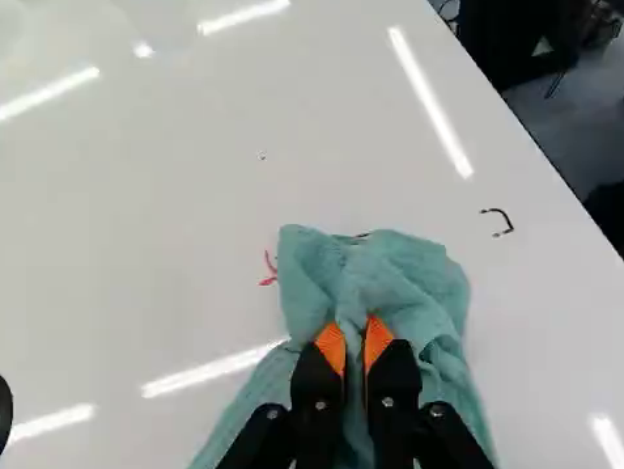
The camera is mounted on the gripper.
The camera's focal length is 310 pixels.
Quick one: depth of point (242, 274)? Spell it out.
twenty-five centimetres
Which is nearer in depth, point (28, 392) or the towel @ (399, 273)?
the towel @ (399, 273)
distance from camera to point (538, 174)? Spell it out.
twenty-three centimetres
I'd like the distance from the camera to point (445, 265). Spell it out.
twenty centimetres
